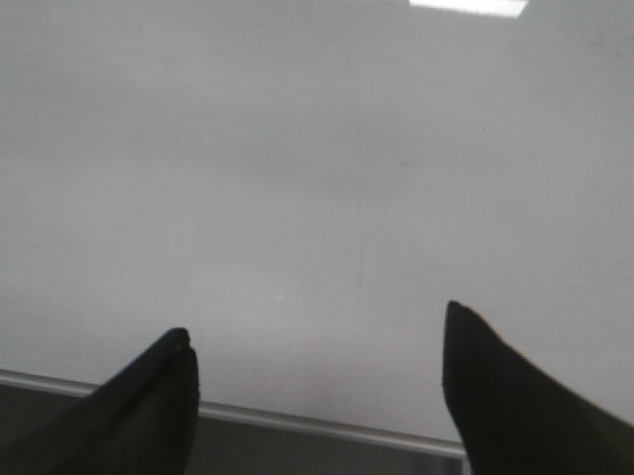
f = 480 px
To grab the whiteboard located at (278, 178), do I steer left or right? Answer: left
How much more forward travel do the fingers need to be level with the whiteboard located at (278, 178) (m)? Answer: 0.23
